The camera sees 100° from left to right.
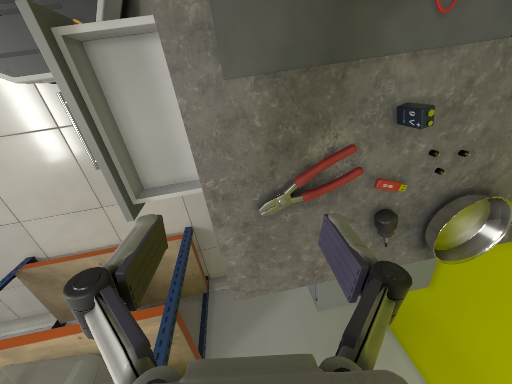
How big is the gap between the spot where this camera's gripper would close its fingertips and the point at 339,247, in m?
0.056

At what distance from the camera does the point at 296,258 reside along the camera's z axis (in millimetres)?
409

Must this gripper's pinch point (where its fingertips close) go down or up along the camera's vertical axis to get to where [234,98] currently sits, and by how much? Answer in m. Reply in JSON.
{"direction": "up", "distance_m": 0.141}

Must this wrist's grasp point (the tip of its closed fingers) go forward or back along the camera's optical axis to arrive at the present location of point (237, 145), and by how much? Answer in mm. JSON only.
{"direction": "forward", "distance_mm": 161}

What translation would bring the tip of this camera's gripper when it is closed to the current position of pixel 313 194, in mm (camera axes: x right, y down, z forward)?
(96, -20, 197)

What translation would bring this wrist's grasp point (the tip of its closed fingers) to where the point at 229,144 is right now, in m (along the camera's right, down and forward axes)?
(-0.030, -0.089, 0.159)

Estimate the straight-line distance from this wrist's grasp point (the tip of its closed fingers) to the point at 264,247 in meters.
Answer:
0.263

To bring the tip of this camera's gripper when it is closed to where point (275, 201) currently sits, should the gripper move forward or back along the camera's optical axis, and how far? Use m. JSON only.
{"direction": "forward", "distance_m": 0.195}

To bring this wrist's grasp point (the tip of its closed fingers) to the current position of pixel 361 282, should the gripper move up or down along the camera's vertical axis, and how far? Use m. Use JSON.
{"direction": "down", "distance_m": 0.018}

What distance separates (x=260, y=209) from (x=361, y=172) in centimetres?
16.5

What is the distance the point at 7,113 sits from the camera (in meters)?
0.861

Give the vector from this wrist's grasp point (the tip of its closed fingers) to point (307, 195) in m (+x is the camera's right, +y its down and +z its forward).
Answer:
(0.087, -0.018, 0.196)

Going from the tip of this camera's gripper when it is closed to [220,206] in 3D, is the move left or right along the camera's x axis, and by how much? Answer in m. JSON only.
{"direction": "left", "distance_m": 0.049}

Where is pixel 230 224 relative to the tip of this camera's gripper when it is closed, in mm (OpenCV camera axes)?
(-35, 30, 218)

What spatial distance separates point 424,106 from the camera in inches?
10.54

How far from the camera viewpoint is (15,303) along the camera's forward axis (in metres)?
1.293

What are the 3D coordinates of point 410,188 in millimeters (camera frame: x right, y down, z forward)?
(269, -6, 371)

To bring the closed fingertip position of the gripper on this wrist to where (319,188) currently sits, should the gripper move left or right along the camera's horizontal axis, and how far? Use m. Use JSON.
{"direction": "right", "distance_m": 0.106}
